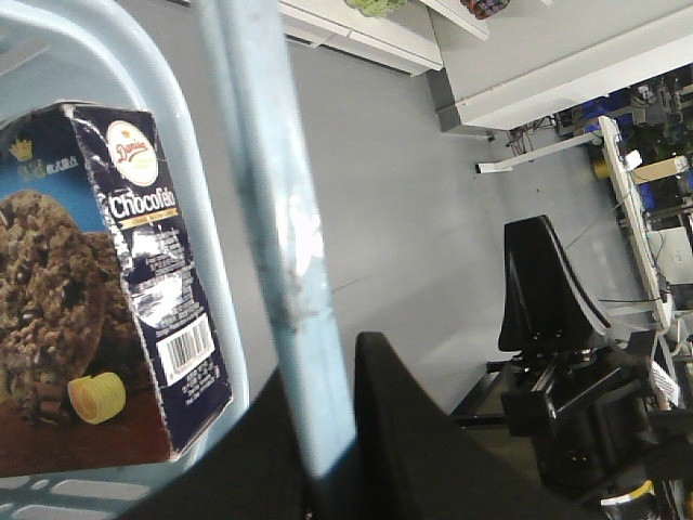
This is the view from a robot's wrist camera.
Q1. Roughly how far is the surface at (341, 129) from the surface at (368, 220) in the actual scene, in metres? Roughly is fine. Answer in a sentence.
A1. The vector from the surface at (341, 129) to the surface at (368, 220) has a length of 0.35 metres.

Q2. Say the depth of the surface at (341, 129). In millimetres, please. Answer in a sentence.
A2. Looking through the camera, the surface at (341, 129) is about 1982 millimetres away.

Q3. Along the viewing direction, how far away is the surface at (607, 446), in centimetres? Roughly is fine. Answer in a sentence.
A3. The camera is separated from the surface at (607, 446) by 27 centimetres.

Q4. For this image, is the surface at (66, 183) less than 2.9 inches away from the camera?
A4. No

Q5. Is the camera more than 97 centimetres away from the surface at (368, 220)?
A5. Yes

